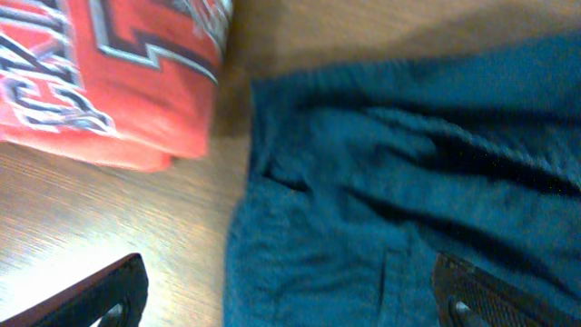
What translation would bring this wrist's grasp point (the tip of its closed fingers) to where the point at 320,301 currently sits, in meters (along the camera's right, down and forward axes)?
(0.018, 0.048, 0.080)

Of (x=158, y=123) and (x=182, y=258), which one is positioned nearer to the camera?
(x=158, y=123)

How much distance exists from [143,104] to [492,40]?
0.24m

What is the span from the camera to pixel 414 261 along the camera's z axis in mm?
175

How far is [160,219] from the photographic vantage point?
0.740ft

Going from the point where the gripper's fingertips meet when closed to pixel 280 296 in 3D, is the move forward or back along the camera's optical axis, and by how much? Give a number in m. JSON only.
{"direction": "forward", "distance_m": 0.080}

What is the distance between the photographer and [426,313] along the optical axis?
0.559 ft

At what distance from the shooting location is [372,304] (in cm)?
17.3

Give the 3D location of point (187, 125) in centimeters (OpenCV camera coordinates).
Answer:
(-6.4, -2.3, 18.0)

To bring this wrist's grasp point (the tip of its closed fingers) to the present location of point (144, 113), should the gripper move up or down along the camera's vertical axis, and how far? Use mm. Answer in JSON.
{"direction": "up", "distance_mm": 63}

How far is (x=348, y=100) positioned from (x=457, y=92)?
0.246 ft

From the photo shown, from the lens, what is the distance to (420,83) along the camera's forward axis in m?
0.21

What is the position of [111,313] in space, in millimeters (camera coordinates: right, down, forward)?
(-50, 41, 81)

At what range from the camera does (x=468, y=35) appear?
21.6 cm

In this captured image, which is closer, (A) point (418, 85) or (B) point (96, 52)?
(B) point (96, 52)

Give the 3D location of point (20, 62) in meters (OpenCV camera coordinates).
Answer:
(-0.145, -0.055, 0.156)

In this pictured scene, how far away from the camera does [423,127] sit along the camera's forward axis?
187 millimetres

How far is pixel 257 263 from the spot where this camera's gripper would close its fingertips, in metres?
0.09

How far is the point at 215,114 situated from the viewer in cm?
22.6

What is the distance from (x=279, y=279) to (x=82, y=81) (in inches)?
6.21

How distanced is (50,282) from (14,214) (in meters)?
0.06

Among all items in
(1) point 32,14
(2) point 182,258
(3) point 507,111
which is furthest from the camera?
(2) point 182,258

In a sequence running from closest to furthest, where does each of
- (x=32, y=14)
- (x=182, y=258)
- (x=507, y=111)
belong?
(x=32, y=14)
(x=507, y=111)
(x=182, y=258)

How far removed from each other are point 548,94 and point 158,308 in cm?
31.4

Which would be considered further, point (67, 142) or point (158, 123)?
point (67, 142)

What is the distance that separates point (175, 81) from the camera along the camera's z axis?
172 millimetres

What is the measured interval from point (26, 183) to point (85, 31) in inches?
6.11
